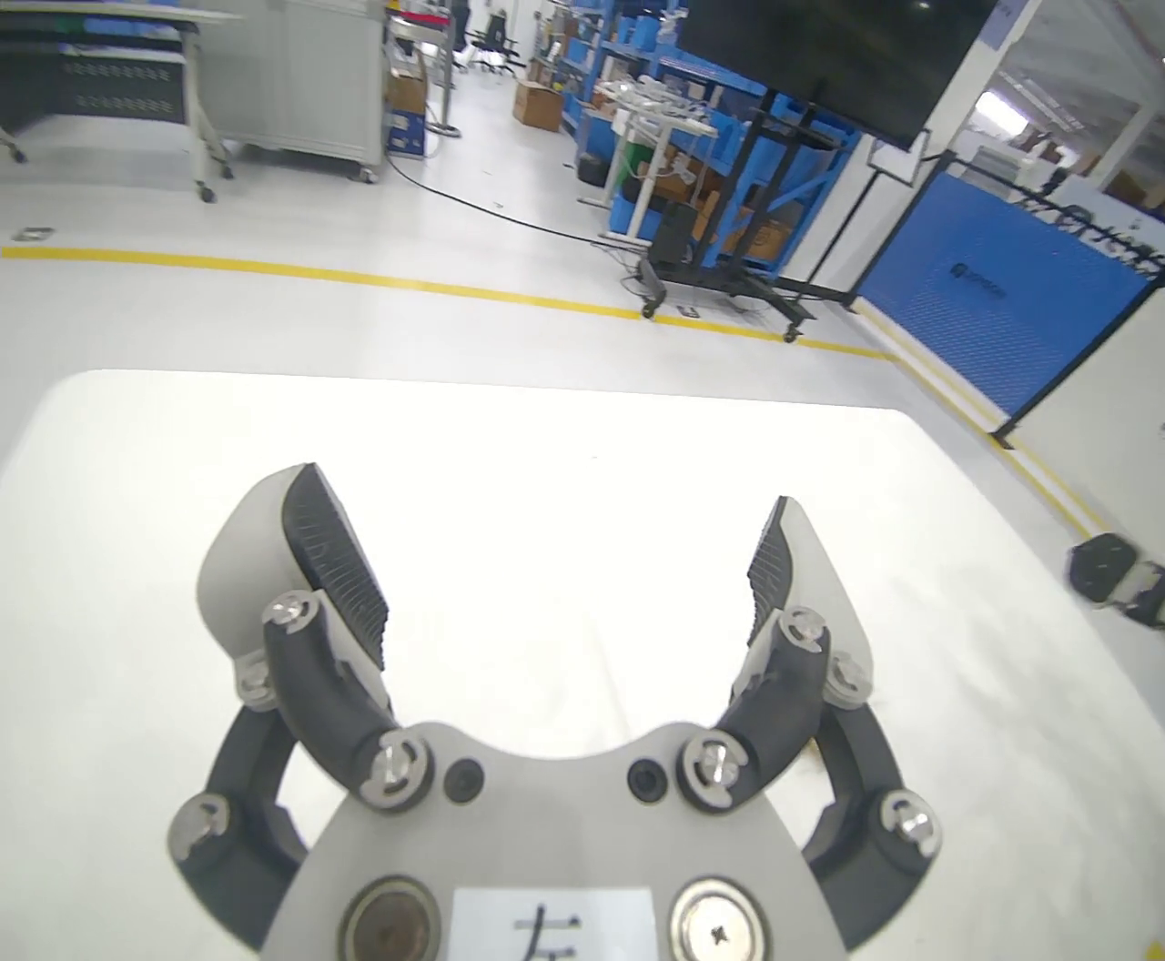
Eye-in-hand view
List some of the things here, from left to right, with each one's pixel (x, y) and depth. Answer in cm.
white desk: [206, 141]; 196.5 cm
grey metal cabinet: [304, 75]; 215.8 cm
blue box: [406, 132]; 298.6 cm
cardboard box: [406, 93]; 286.1 cm
black office chair: [495, 40]; 510.6 cm
cardboard box: [536, 106]; 468.5 cm
white desk: [560, 572]; 30.9 cm
blue plastic bin: [622, 210]; 294.7 cm
blue plastic bin: [643, 36]; 328.1 cm
white desk: [657, 126]; 278.2 cm
black tv stand: [731, 277]; 253.4 cm
cardboard box: [768, 243]; 276.5 cm
black tv: [883, 67]; 170.5 cm
blue mesh partition: [1007, 298]; 221.8 cm

